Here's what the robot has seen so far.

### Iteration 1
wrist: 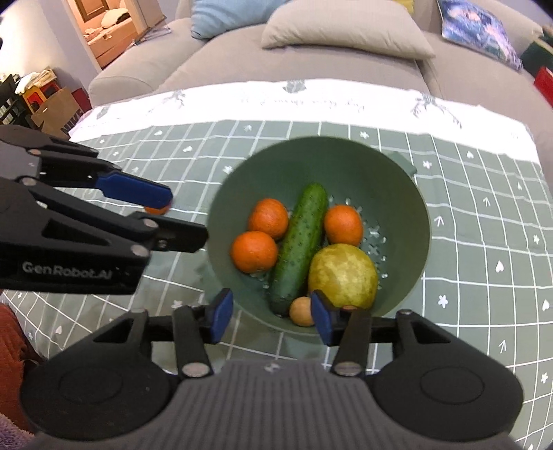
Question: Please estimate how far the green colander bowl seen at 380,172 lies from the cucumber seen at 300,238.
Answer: Roughly 0.108 m

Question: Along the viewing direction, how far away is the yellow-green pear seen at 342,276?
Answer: Roughly 0.202 m

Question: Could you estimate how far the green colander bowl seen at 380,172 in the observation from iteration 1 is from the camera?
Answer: Roughly 0.248 m


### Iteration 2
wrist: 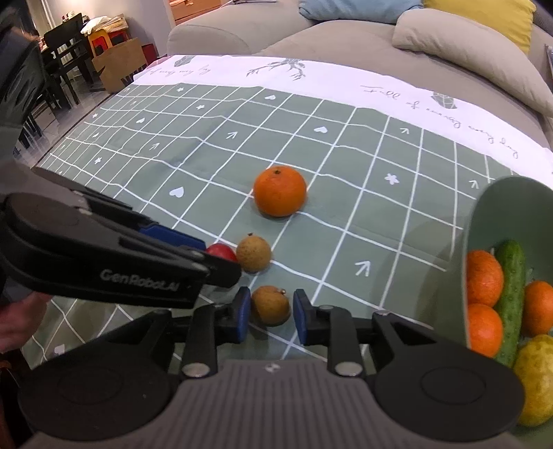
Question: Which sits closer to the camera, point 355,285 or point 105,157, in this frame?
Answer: Point 355,285

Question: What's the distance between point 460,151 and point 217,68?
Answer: Roughly 0.455 m

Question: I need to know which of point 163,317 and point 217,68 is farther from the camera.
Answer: Point 217,68

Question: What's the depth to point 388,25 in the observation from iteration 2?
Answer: Roughly 0.596 m

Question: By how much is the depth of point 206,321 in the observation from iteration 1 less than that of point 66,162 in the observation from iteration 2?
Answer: 0.248 m


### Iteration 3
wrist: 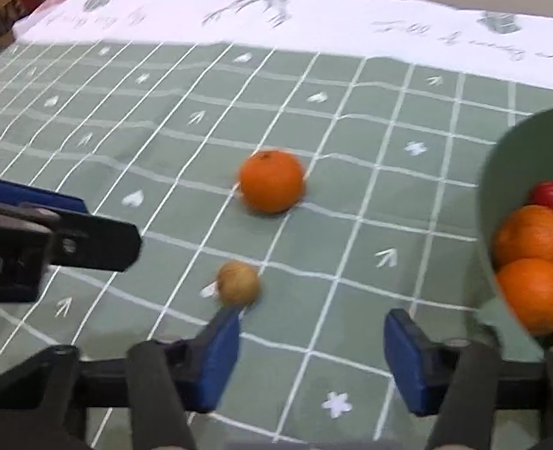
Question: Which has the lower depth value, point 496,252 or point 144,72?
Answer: Point 496,252

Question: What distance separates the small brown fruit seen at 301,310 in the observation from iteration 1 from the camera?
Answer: Roughly 0.211 m

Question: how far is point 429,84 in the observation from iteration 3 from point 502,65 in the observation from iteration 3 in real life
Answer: Roughly 0.085 m


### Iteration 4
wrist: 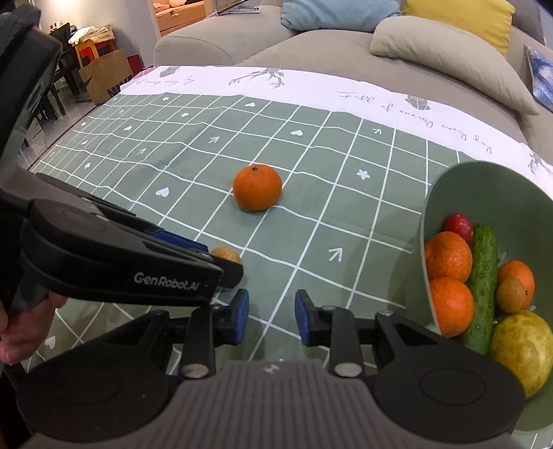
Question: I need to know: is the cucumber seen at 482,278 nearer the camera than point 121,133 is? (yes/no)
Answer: Yes

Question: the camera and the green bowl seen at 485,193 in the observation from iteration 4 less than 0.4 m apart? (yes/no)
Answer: Yes

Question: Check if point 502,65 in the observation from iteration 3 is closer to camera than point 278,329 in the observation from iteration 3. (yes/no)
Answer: No

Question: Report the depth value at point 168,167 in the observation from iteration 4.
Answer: Roughly 0.290 m

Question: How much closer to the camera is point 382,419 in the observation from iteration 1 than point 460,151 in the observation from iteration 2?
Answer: 0.221 m

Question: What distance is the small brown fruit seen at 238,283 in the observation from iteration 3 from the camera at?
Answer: Roughly 0.274 m

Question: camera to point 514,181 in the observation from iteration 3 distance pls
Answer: Roughly 0.251 m

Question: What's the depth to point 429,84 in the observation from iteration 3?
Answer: Roughly 0.405 m

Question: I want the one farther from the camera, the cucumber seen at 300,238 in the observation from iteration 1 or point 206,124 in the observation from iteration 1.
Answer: Point 206,124 in the observation from iteration 1

